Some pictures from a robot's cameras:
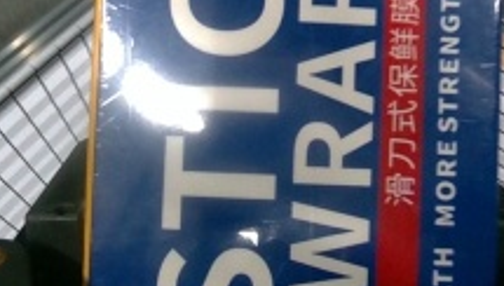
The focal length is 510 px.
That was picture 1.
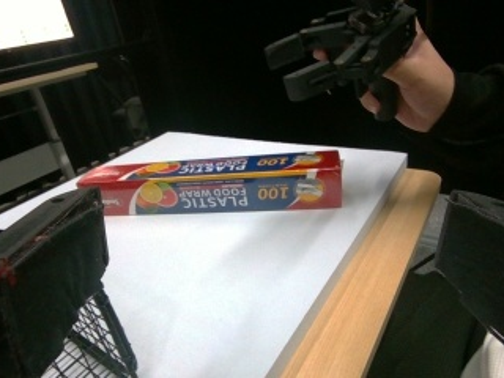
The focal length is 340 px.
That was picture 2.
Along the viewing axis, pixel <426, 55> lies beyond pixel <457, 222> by 240 mm.
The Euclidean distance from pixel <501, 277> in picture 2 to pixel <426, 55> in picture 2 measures 308 mm.
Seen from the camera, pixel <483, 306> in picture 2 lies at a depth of 80 mm.
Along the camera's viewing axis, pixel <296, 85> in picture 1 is 58 mm out.
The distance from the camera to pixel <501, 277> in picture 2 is 74 mm.
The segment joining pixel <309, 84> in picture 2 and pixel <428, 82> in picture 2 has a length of 124 mm.
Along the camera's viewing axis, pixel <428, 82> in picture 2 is 327 mm out.
